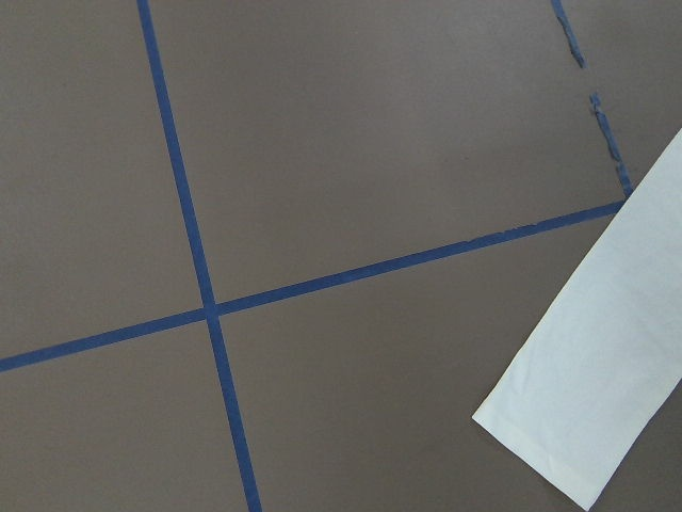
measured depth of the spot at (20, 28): 18 inches
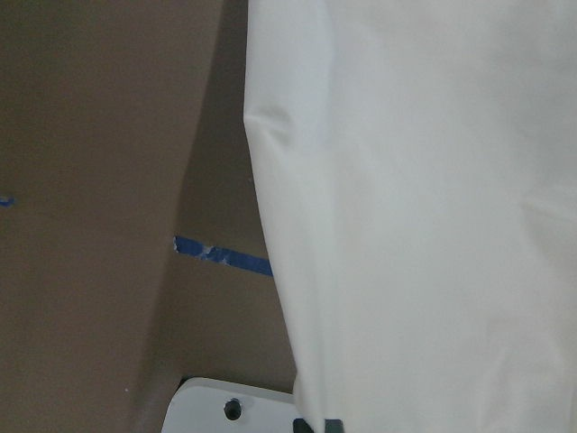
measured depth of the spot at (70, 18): 10 inches
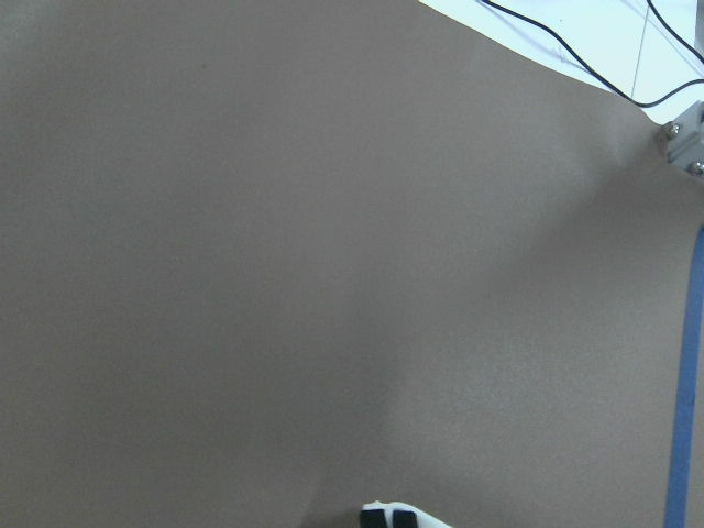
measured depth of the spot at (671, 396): 9 inches
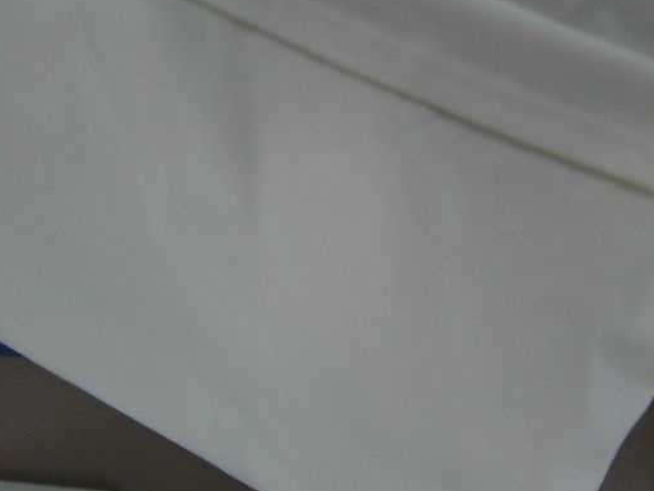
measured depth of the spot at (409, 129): 10 inches
